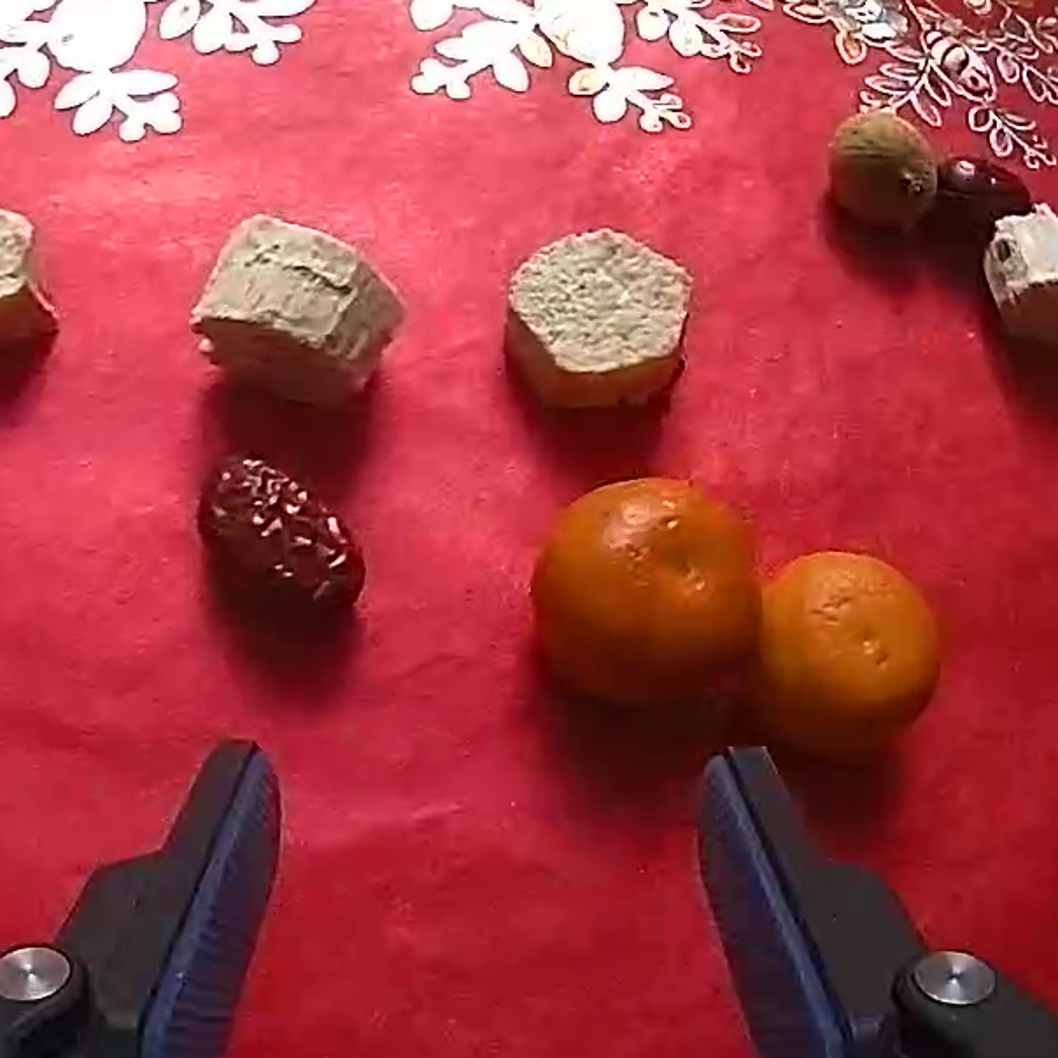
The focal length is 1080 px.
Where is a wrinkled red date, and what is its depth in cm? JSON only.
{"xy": [268, 531], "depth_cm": 15.3}
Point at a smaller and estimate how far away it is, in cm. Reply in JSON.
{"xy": [599, 309], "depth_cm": 17.7}
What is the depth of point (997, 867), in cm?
16.6
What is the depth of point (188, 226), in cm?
18.8
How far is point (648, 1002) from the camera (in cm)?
14.9
